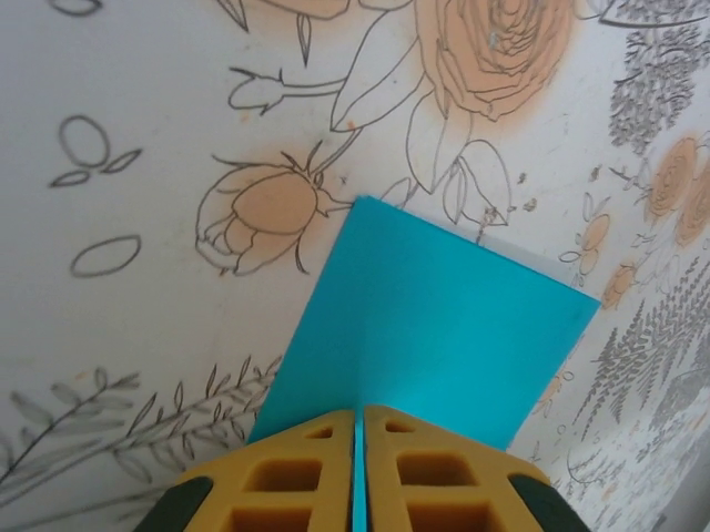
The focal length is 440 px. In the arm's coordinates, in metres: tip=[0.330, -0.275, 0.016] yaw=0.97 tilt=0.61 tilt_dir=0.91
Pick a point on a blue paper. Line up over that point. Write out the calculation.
Blue paper: pixel (427, 326)
Where the gripper would land: (349, 417)
Offset right in the picture ≈ 0.020 m
Offset up in the picture ≈ 0.017 m
Picture right, in the arm's axes = (cos(yaw), sin(yaw)) = (cos(0.97), sin(0.97)) = (0.565, 0.825)
Picture up, in the arm's axes = (-sin(yaw), cos(yaw)) = (-0.825, 0.565)
Move = offset right * picture right + offset up * picture up = 0.020 * (0.565, 0.825) + 0.017 * (-0.825, 0.565) = (-0.003, 0.026) m
Target = tip + move = (0.330, -0.275) + (-0.003, 0.026) = (0.327, -0.249) m
Distance to move = sqrt((-0.003)^2 + 0.026^2) = 0.026 m
Already lined up (within 0.02 m)? 0.026 >= 0.02, so no
